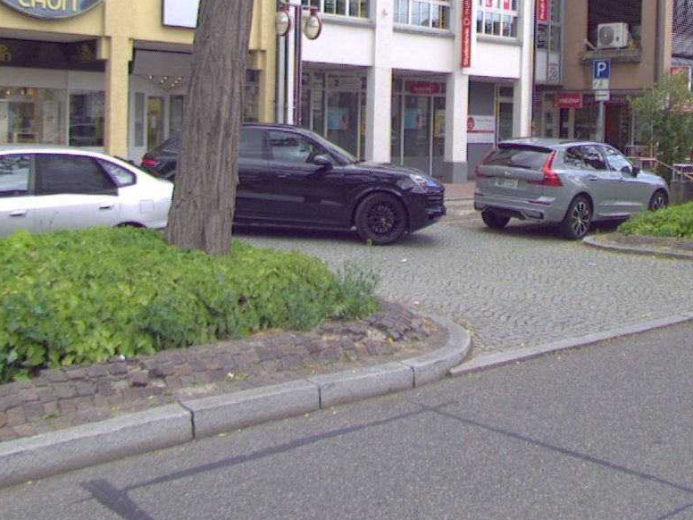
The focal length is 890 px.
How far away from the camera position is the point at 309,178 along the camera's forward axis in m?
13.2

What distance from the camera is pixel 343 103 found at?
26.3 meters

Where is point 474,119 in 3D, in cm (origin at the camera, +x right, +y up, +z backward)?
(430, 453, -2943)

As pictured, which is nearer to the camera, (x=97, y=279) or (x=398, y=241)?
(x=97, y=279)

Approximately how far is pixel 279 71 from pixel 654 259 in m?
11.3

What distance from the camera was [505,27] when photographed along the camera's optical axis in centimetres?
2755

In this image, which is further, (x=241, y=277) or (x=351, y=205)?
(x=351, y=205)

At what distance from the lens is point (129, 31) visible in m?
18.2

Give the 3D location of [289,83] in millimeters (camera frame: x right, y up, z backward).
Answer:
(-1355, 4094, -21039)

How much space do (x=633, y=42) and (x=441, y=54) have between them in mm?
7862

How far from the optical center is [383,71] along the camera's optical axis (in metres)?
23.1

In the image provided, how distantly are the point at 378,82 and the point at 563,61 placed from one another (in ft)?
33.0

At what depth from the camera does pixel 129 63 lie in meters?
18.3

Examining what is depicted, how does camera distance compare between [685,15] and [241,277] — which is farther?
[685,15]

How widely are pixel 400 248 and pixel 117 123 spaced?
820 centimetres

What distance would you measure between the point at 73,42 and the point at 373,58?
7668mm

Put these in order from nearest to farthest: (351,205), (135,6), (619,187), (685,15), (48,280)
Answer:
(48,280), (351,205), (619,187), (135,6), (685,15)

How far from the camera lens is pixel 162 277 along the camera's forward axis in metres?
5.89

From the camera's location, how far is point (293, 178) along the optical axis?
1325 cm

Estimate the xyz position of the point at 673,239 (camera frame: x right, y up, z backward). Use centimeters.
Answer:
(473, 30, -1291)

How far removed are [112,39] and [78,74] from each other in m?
2.61

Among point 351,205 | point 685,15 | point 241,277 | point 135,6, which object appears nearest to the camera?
point 241,277

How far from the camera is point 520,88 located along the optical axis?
89.0 feet
